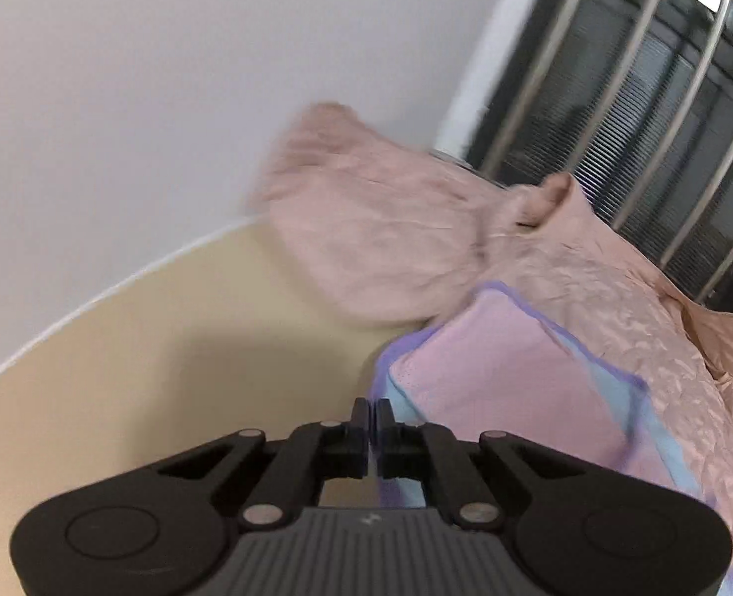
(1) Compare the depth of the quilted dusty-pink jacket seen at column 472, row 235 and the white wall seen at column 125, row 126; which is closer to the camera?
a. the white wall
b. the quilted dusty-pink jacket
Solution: a. the white wall
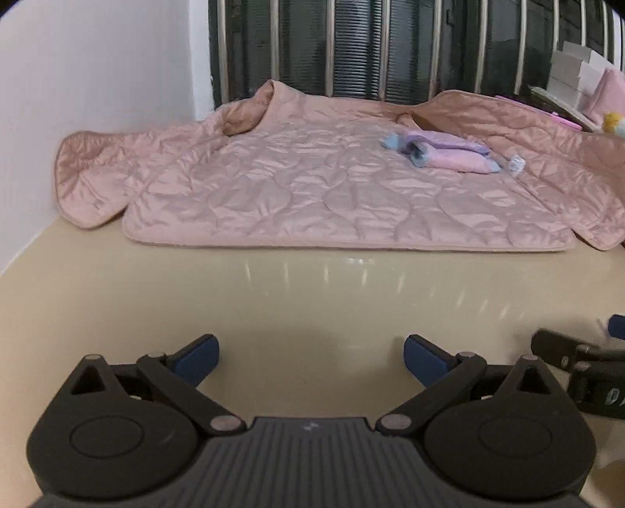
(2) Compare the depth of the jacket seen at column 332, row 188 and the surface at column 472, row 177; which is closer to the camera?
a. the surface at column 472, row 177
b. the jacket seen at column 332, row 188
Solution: b. the jacket seen at column 332, row 188
